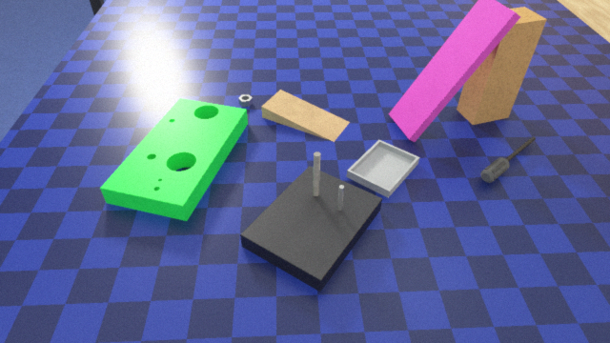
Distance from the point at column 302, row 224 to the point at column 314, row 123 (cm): 21.4
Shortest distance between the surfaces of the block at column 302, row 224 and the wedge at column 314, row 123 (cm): 8.5
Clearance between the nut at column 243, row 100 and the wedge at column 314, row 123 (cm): 3.5
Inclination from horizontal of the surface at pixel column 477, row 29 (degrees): 56
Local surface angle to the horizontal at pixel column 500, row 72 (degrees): 90
